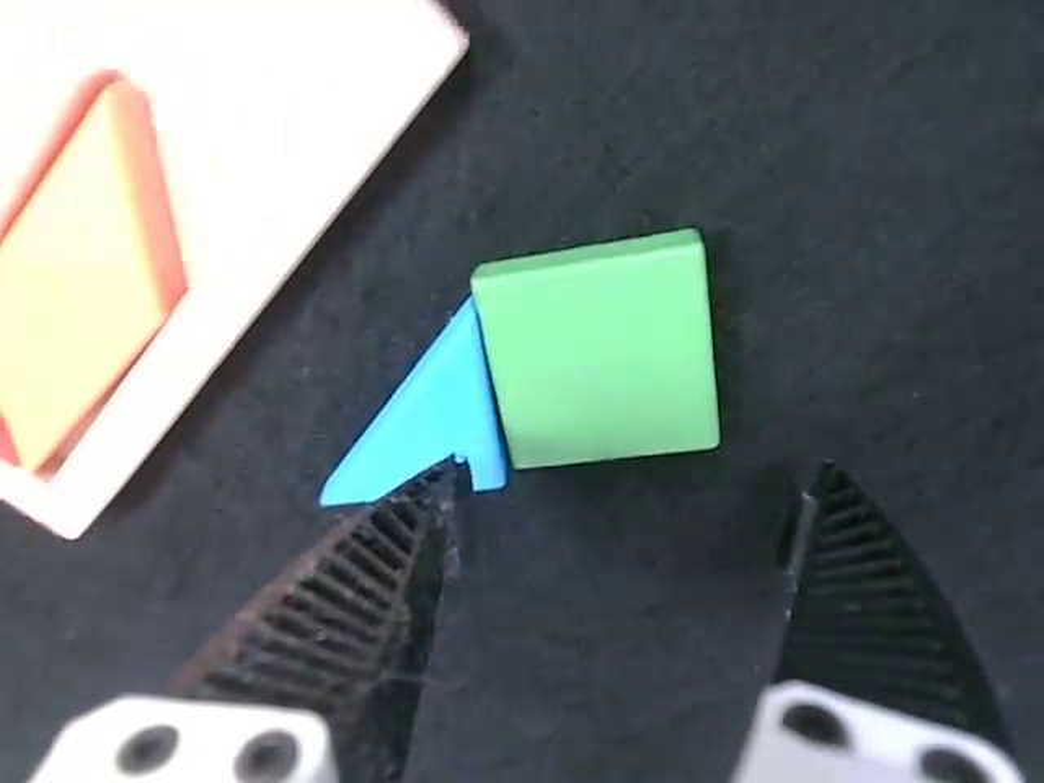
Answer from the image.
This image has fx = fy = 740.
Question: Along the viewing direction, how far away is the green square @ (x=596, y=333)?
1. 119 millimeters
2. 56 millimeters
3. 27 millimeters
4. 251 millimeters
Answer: 1

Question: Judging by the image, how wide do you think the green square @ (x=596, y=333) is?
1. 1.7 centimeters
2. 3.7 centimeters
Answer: 2

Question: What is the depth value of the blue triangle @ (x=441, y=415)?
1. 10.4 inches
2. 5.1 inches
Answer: 2

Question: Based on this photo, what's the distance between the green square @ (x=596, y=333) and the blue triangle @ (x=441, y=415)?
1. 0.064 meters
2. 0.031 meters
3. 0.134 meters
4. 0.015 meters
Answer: 2

